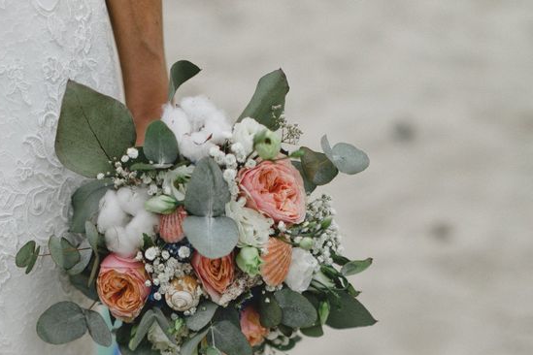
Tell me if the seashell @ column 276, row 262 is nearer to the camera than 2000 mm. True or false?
True
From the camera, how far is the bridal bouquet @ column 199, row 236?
101.2 cm
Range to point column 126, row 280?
106.4 cm
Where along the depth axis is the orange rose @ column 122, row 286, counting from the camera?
106.6 cm
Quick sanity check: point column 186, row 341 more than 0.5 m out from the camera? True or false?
True
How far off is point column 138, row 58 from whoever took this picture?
120.5 cm
